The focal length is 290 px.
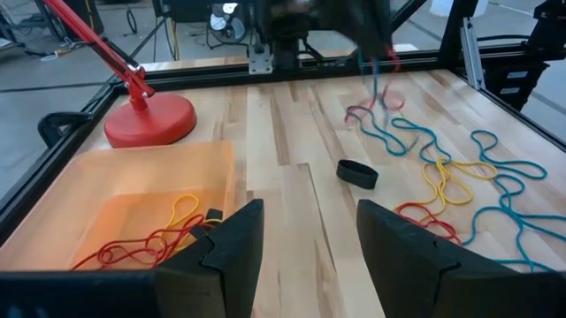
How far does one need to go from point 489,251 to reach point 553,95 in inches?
102.65

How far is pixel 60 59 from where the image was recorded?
10.702 feet

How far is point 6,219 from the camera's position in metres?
0.327

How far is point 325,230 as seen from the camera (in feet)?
1.035

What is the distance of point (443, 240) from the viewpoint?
0.236ft

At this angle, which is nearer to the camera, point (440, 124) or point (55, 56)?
point (440, 124)

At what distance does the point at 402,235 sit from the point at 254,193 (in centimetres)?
29.9

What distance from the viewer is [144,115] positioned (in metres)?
0.475

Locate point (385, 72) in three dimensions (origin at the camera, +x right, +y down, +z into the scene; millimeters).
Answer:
(220, -197, 631)

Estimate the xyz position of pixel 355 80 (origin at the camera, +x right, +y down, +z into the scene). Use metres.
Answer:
(0.147, -0.171, 0.605)

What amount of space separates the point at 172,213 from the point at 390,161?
29.5cm

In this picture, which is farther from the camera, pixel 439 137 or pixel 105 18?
pixel 105 18

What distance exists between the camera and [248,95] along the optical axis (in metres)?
0.574

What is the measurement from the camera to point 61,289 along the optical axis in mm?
35

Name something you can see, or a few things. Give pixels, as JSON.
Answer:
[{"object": "small black ring", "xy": [358, 173]}]

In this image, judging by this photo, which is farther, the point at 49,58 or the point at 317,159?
the point at 49,58

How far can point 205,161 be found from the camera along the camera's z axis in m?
0.355

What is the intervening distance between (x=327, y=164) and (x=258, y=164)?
0.319 ft
